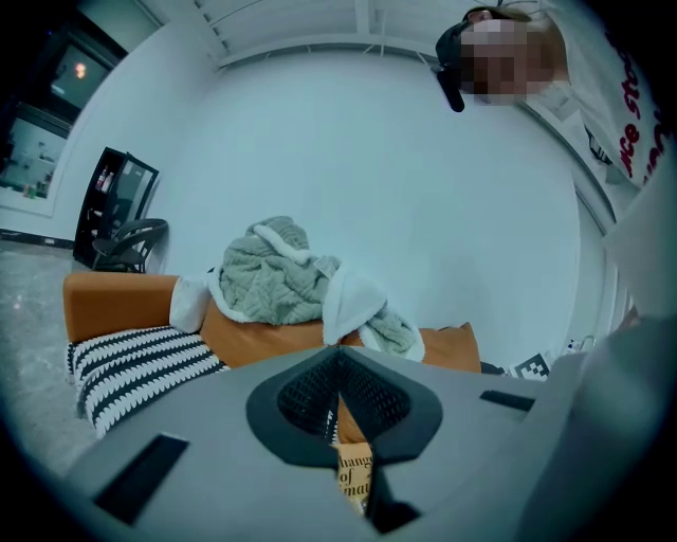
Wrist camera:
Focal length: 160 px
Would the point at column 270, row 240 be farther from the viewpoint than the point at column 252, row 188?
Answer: no
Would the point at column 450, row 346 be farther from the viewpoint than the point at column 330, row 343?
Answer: yes
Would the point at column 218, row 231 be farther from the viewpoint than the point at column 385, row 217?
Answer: yes
